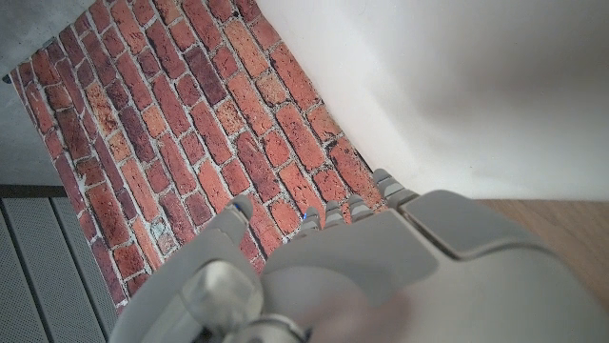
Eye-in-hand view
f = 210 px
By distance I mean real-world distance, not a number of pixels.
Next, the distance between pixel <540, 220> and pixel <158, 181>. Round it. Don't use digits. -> Seventy-six centimetres
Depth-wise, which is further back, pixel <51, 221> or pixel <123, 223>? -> Pixel <51, 221>
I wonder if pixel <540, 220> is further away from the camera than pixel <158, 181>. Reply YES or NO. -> NO
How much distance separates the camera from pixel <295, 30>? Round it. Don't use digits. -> Forty centimetres
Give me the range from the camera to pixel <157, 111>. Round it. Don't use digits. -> Sixty-four centimetres
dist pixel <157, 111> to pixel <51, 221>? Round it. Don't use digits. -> One hundred seventeen centimetres
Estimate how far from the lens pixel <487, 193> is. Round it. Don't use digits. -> Eighteen centimetres
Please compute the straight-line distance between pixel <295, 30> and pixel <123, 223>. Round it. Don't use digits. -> Seventy centimetres
